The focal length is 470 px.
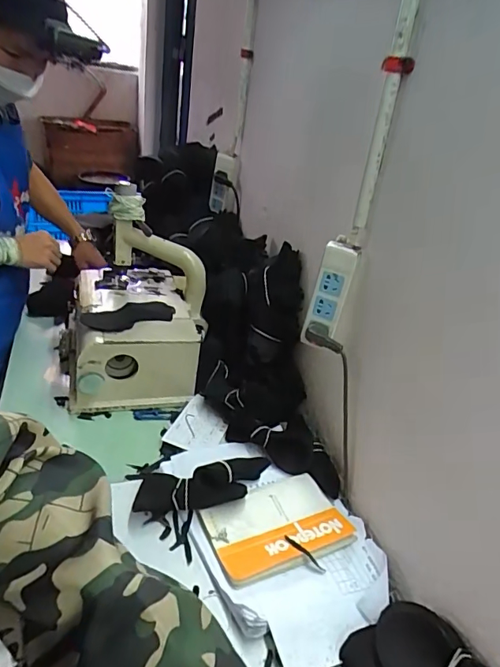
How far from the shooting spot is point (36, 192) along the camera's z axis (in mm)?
1200

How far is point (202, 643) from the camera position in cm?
29.5

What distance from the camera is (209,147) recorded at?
1.550 meters

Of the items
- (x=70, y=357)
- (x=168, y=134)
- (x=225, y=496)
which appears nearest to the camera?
(x=225, y=496)

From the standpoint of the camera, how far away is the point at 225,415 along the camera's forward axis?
88.7 cm

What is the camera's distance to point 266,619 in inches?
22.43

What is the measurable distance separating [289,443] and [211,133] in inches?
43.81

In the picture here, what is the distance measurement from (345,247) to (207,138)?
1.058 metres

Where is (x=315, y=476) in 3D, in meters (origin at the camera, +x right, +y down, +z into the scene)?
(0.111, 0.244, 0.795)

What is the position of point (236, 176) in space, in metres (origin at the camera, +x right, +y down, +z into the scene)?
(-0.036, -0.440, 1.306)

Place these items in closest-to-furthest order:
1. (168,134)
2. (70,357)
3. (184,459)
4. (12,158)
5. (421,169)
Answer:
(421,169), (184,459), (12,158), (70,357), (168,134)

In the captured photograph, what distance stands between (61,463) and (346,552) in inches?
18.78

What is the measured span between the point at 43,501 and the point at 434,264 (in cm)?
76.6

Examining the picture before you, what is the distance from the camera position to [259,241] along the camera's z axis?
1.055 metres

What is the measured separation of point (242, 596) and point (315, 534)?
14.3 centimetres

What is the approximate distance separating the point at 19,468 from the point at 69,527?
52 mm

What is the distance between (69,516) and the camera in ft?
1.054

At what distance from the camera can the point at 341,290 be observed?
70.3 cm

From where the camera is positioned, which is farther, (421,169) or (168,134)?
(168,134)

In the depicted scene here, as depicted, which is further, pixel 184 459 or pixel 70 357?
pixel 70 357

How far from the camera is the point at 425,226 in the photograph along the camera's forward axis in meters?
0.780

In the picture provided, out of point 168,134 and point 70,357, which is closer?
point 70,357

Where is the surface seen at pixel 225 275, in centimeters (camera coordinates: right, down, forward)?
(-5.3, -12.3, 99.5)
